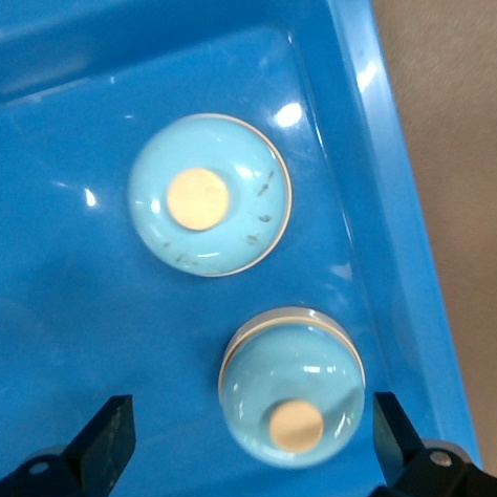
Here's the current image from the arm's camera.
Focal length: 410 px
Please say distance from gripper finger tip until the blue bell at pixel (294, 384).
2.2 centimetres
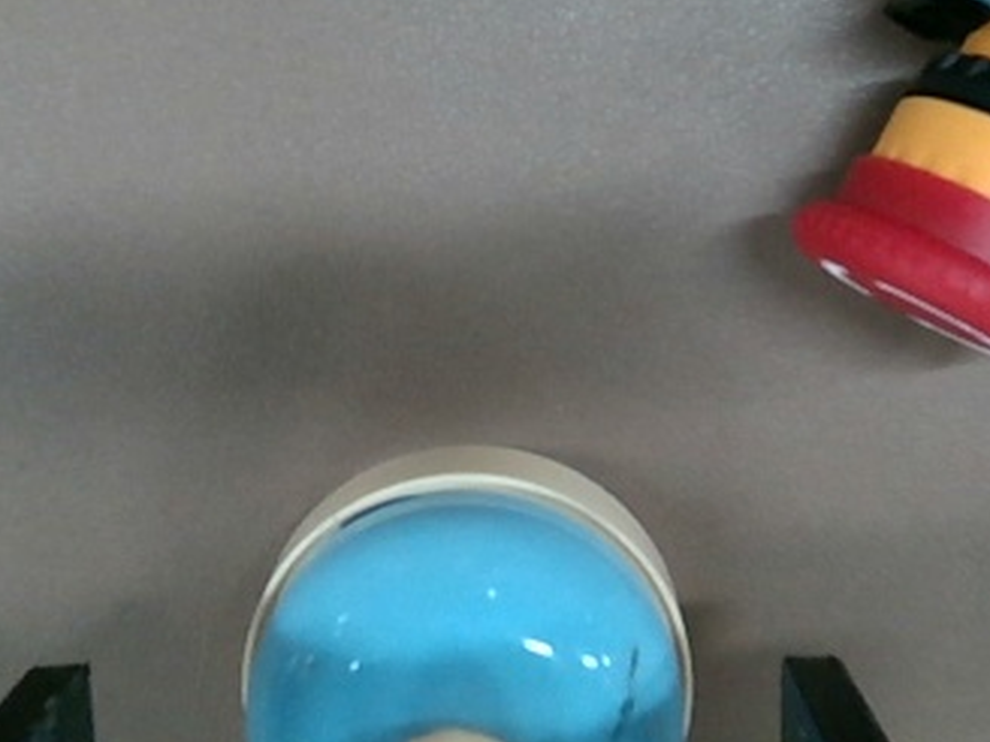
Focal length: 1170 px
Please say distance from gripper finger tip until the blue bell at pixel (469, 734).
3.2 centimetres
